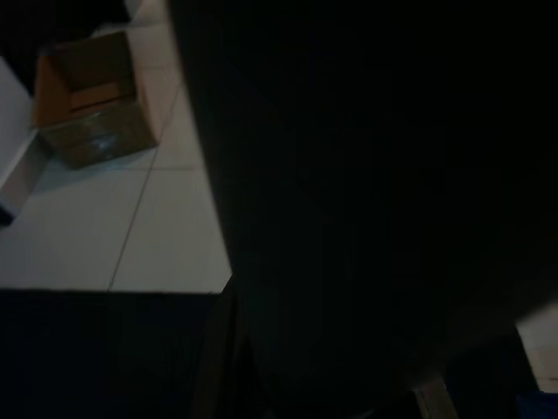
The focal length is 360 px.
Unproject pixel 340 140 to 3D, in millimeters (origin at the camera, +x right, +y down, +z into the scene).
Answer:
(6, -7, 35)

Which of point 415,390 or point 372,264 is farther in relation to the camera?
point 415,390

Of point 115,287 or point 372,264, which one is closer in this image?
point 372,264

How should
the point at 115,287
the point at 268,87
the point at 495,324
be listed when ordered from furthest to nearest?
the point at 115,287 → the point at 495,324 → the point at 268,87

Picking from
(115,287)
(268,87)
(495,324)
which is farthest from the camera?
(115,287)

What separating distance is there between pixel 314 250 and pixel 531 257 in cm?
2.6

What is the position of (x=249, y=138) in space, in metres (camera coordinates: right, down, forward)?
(-0.003, -0.007, 0.036)

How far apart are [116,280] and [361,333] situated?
3.117 feet

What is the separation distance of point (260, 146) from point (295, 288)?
0.065ft

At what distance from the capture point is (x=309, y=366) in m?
0.06

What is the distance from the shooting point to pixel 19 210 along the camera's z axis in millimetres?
1020

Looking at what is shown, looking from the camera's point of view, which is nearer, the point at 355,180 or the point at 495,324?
the point at 355,180

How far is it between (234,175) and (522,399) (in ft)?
2.84

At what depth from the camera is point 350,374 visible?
60 mm

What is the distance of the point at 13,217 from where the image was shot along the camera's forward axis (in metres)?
1.00

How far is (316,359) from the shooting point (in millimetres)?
59

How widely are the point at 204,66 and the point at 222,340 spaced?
0.06 meters

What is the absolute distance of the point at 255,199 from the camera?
4.0 cm

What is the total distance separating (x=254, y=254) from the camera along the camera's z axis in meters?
0.04

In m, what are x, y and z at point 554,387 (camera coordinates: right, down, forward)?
(0.577, 0.376, 0.725)

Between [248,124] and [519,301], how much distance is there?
4.4 centimetres

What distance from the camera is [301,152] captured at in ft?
0.12

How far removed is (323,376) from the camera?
0.06m
